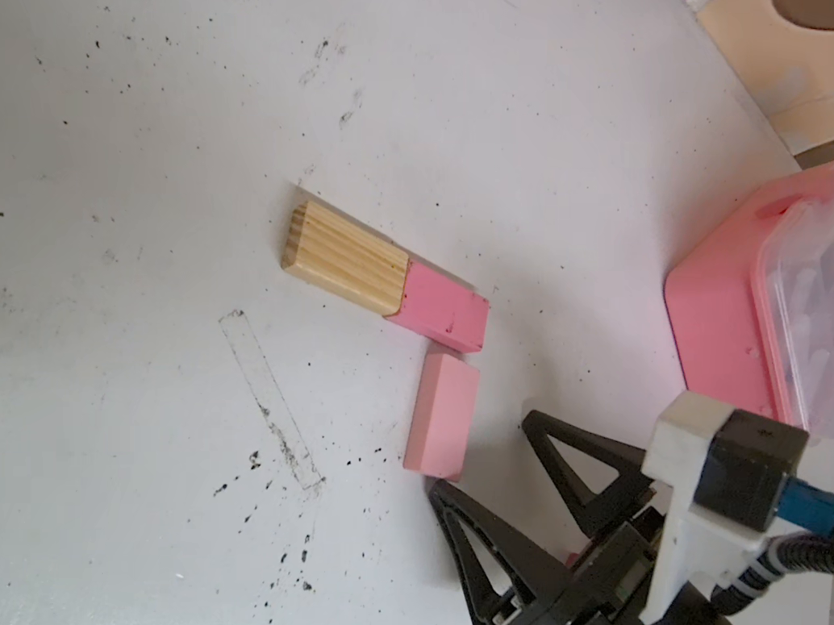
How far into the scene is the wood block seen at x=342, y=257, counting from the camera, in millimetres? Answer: 248 millimetres.
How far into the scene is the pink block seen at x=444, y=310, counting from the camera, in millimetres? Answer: 283 millimetres.
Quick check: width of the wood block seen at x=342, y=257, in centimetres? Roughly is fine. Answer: 3 centimetres.
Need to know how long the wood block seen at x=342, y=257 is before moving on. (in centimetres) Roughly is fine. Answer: 6 centimetres.
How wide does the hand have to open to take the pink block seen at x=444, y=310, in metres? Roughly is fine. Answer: 0.03 metres.
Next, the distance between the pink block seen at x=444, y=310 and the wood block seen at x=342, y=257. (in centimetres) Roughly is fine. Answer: 7 centimetres.
